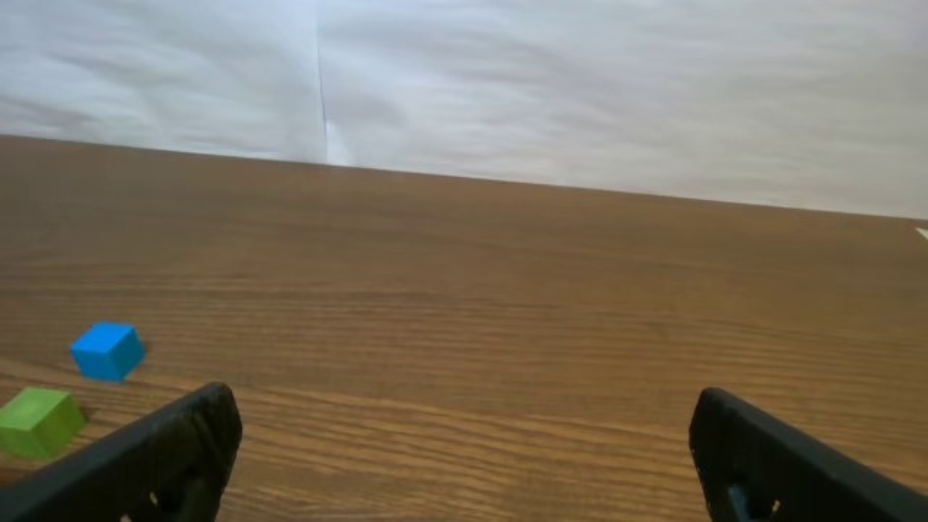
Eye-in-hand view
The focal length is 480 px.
**To tow the small blue cube at (108, 353) closer to the centre of the photo, which side of it should the rope be tied to, left or right?**
Right.

**Would the small blue cube at (108, 353) sit on the right once the photo is rotated through 180 degrees?**
Yes.

